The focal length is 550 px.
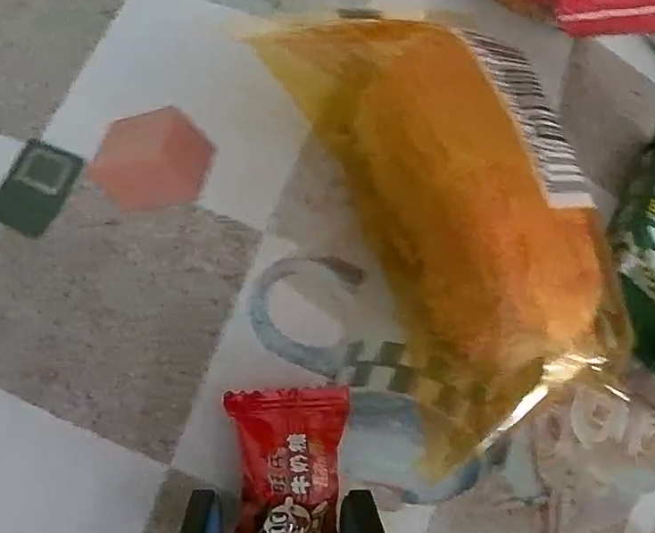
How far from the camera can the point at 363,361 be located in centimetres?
13.4

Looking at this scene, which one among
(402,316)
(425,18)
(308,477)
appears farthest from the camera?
(425,18)

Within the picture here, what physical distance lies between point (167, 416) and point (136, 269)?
0.120 ft

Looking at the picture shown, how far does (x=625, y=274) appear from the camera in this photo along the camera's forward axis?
0.461 ft

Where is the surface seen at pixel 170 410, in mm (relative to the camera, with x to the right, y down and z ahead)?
(-37, 33, 122)

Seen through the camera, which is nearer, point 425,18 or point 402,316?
point 402,316

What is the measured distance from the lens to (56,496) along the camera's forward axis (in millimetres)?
112

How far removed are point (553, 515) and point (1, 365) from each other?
15.5 centimetres

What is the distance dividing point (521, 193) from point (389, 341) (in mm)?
49

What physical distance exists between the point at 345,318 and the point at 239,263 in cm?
2.9

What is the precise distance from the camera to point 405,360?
13.5 cm

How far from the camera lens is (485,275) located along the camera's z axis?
0.381ft

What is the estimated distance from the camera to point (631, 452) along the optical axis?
0.472 feet

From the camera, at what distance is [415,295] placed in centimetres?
13.4

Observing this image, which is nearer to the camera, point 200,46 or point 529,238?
point 529,238

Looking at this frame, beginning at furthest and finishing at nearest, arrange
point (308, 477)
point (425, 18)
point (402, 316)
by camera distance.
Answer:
point (425, 18)
point (402, 316)
point (308, 477)

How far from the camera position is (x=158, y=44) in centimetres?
14.2

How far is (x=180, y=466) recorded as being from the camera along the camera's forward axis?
0.120 m

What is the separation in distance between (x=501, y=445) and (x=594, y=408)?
0.034 metres

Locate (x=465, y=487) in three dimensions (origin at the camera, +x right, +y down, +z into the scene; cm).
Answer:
(3.7, 5.6, 13.2)

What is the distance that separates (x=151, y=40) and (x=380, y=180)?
0.077 meters

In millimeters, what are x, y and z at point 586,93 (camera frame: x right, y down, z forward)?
(89, -62, 168)

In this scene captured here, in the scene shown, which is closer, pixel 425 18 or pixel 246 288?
pixel 246 288
